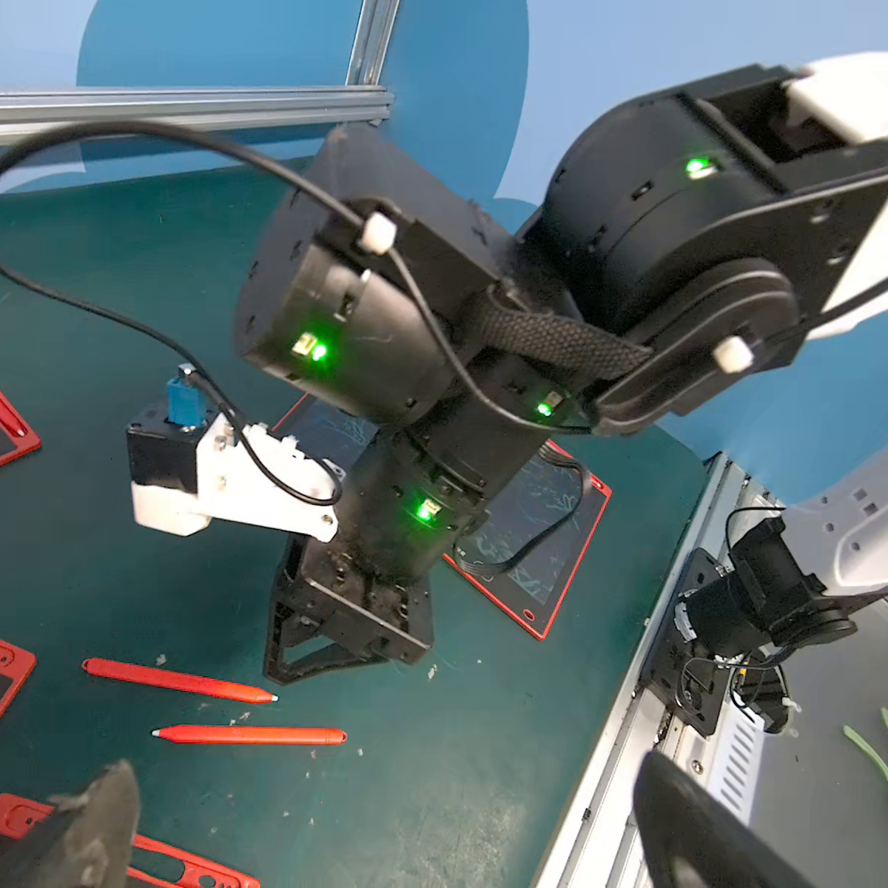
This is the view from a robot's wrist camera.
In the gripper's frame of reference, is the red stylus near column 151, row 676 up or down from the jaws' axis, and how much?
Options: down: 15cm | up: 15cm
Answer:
down: 15cm
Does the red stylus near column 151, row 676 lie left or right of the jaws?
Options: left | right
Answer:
left
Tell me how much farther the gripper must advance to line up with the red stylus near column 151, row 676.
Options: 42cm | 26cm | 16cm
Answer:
16cm
